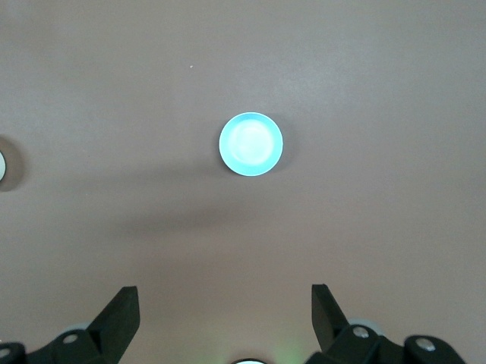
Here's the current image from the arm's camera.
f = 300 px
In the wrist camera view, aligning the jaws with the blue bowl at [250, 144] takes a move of 0.027 m to the right and 0.087 m up.
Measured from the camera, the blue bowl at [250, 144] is 0.590 m away.
